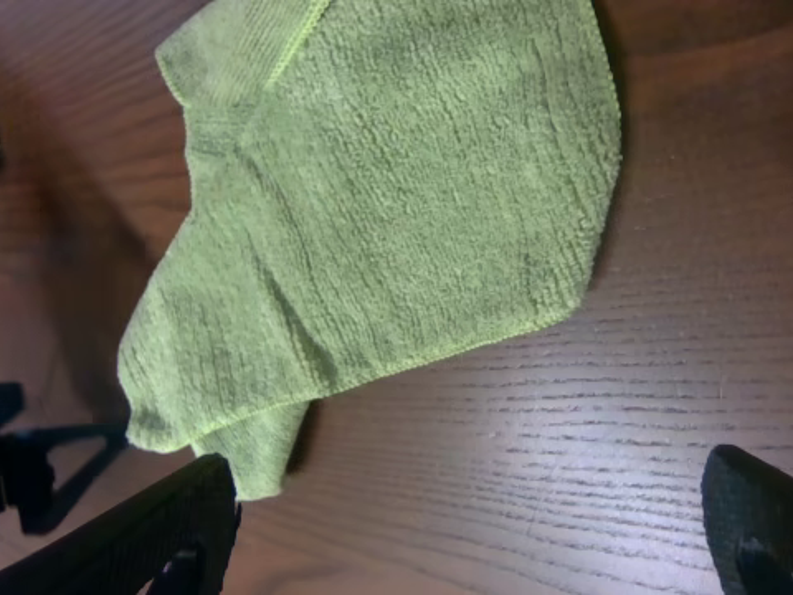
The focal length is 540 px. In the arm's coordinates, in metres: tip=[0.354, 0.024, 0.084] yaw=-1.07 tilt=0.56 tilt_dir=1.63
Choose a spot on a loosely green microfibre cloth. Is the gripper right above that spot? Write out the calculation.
Loosely green microfibre cloth: at (402, 121)
Going straight down, the gripper lands at: (600, 353)
Gap right in the picture ≈ -0.075 m
Gap up in the picture ≈ 0.075 m
Picture right, in the arm's axes = (cos(yaw), sin(yaw)) = (cos(-1.07), sin(-1.07)) = (0.480, -0.877)
Picture up, in the arm's axes = (-sin(yaw), cos(yaw)) = (0.877, 0.480)
Move = gap right × picture right + gap up × picture up = -0.075 × (0.480, -0.877) + 0.075 × (0.877, 0.480) = (0.030, 0.102) m
Goal = tip + move = (0.354, 0.024) + (0.030, 0.102) = (0.384, 0.126) m
Distance to move = √(0.030² + 0.102²) = 0.106 m
Lined up (within 0.02 m)? 0.106 ≥ 0.02, so no
